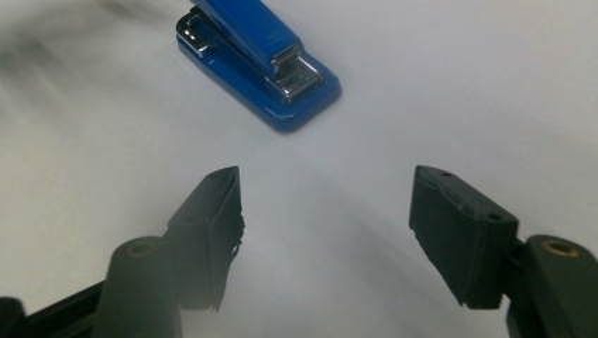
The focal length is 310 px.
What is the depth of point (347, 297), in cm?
12.7
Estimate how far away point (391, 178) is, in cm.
15.3
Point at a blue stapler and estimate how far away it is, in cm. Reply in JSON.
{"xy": [236, 38], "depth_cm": 17.4}
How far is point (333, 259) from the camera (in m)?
0.136
